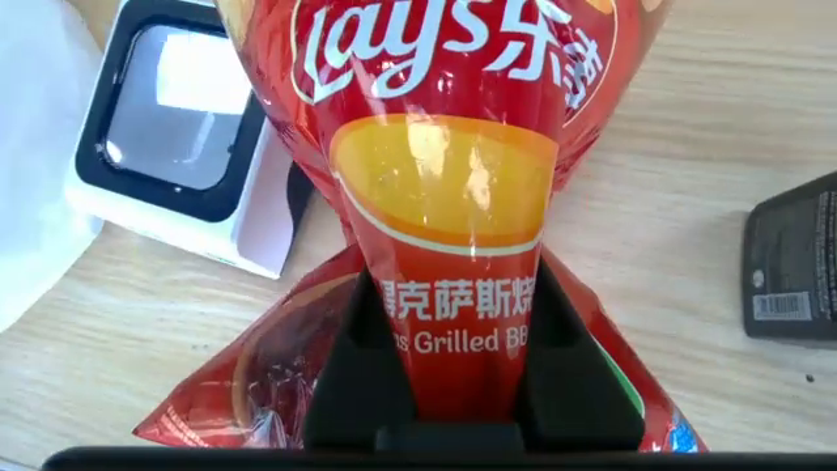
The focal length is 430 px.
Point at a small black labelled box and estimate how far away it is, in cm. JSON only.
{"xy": [791, 262], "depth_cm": 17.0}
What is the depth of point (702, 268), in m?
0.21
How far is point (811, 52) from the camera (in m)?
0.23
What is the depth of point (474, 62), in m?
0.06
